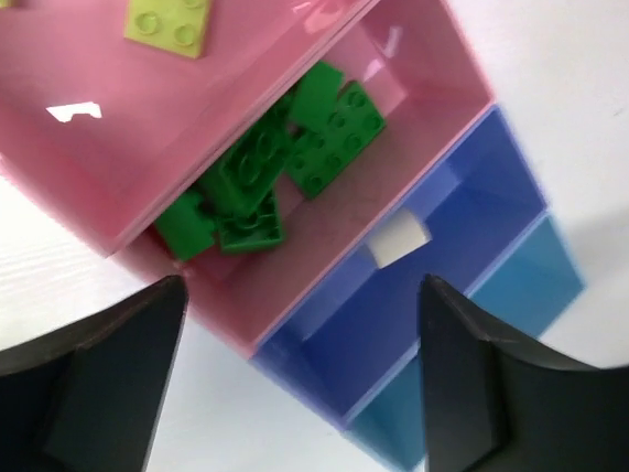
The range from the camera to the point at 373,245 is 9.2 in.
The point at 373,245 and the point at 106,194 sit about 5.3 in from each other.
The point at 488,440 has a depth from the camera of 3.0 in.
The point at 106,194 sits 7.7 in from the camera.
